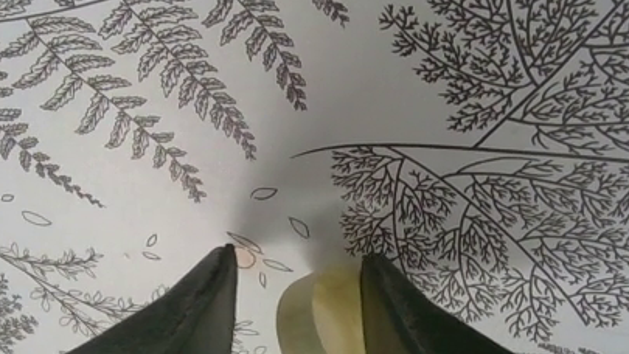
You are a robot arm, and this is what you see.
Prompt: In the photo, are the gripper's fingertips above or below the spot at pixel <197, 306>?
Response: above

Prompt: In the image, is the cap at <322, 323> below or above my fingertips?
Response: below

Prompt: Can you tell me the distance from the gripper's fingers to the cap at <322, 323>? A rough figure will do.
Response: 2 cm

